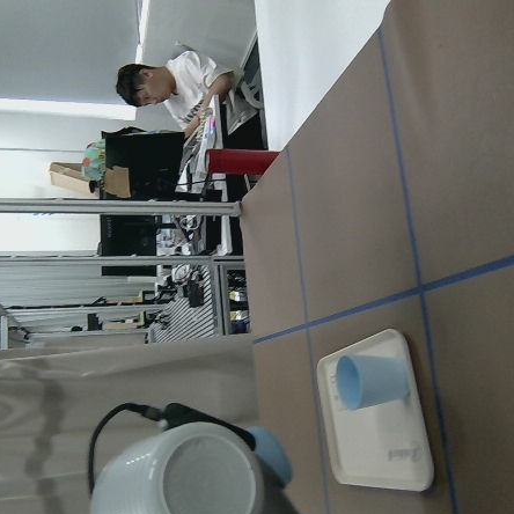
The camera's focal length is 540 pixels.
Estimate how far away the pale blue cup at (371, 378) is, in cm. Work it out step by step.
Real span ≈ 9.9 cm
Edge pixels: (336, 383), (407, 375)
Apparent span = sqrt((407 - 336)^2 + (383 - 375)^2) = 71 px
Distance from the camera = focal length * real span / apparent span = 540 * 9.9 / 71 = 75.3 cm
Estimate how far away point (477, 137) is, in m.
0.60
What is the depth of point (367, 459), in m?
0.86
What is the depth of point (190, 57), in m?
2.53
